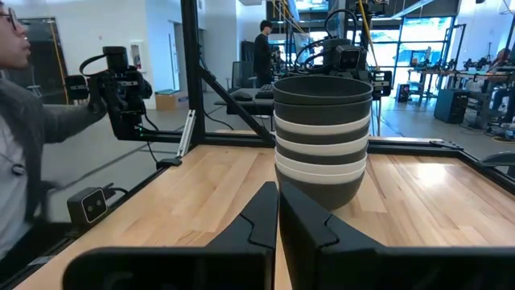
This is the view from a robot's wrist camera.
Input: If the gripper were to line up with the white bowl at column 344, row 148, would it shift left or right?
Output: right
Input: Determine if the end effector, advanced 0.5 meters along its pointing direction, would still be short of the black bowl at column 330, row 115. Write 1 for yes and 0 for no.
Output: 0
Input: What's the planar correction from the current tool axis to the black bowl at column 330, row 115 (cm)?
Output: right 8.8 / down 2.8
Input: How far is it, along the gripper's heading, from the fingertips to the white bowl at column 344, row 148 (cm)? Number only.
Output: 24.8
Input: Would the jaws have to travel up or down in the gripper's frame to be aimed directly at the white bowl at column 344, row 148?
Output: down
